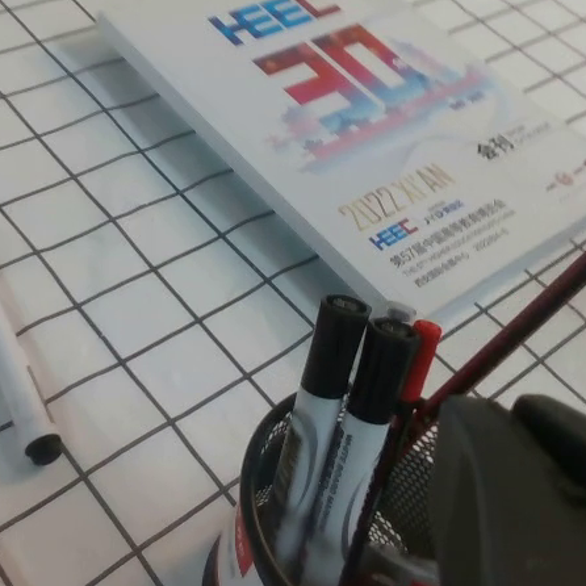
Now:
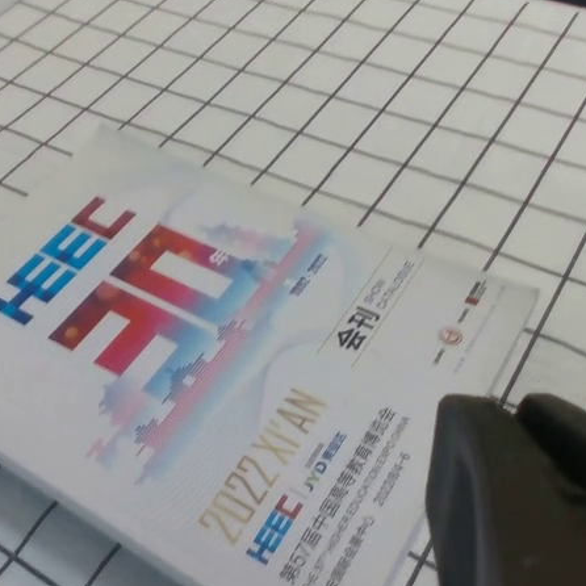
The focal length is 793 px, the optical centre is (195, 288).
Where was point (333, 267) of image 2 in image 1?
[487, 104]
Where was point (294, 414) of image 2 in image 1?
[429, 178]
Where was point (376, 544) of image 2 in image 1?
[464, 270]
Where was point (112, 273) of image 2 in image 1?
[312, 40]
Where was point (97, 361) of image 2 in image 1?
[286, 90]
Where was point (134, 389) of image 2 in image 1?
[310, 117]
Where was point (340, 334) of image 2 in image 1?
[480, 146]
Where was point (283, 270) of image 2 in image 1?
[448, 90]
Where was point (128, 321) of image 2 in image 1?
[316, 74]
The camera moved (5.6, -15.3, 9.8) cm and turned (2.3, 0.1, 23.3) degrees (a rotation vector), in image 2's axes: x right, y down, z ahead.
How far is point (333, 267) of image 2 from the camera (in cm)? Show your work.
Same point in image 1: (487, 104)
Lens distortion: small
With the camera's turn undone = (487, 104) rotated by (-2.3, -0.1, -23.3) degrees = (393, 38)
Parallax in y = 38 - 267 = -229 px
Pixels from centre = 38 - 288 = -250 px
Depth = (focal length * move down - pixels from centre * move ahead) / parallax = (793 * (-15.3) - (-250) * 9.8) / (-229) = (-12132.9 - (-2450)) / (-229) = -9682.9 / (-229) = 42.3 cm
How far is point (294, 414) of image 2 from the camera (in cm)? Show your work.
Same point in image 1: (429, 178)
Lens distortion: small
With the camera's turn undone = (429, 178) rotated by (-2.3, -0.1, -23.3) degrees = (370, 127)
Parallax in y = 127 - 414 = -287 px
Pixels from centre = 127 - 288 = -161 px
Depth = (focal length * move down - pixels from centre * move ahead) / parallax = (793 * (-15.3) - (-161) * 9.8) / (-287) = (-12132.9 - (-1577.8)) / (-287) = -10555.1 / (-287) = 36.8 cm
